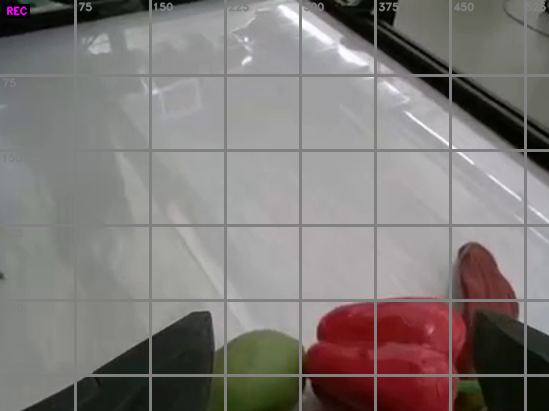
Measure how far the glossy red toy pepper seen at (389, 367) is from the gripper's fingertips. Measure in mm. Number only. 109
